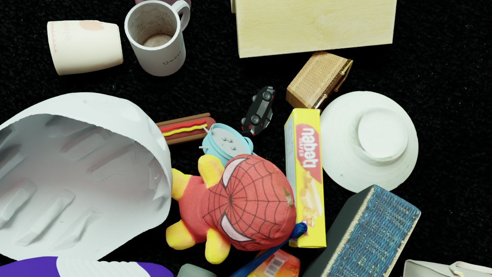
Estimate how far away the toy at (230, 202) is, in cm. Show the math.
Edges: (167, 228), (293, 228)
True span ≈ 17.4 cm
Span in the image = 293 - 167 = 126 px
Focal length ≈ 410 px
Distance = focal length · true span / span in the image = 410 · 17.4 / 126 = 56.6 cm
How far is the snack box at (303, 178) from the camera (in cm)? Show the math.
Edges: (301, 108), (307, 248)
True span ≈ 21.2 cm
Span in the image = √((307 - 301)² + (248 - 108)²) = 140 px
Distance = focal length · true span / span in the image = 410 · 21.2 / 140 = 62.1 cm
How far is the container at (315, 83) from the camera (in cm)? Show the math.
Edges: (335, 55), (294, 108)
True span ≈ 11.1 cm
Span in the image = √((335 - 294)² + (108 - 55)²) = 67 px
Distance = focal length · true span / span in the image = 410 · 11.1 / 67 = 67.9 cm
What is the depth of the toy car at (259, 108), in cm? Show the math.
Edges: (271, 86), (245, 136)
True span ≈ 9.3 cm
Span in the image = √((271 - 245)² + (136 - 86)²) = 56 px
Distance = focal length · true span / span in the image = 410 · 9.3 / 56 = 68.1 cm
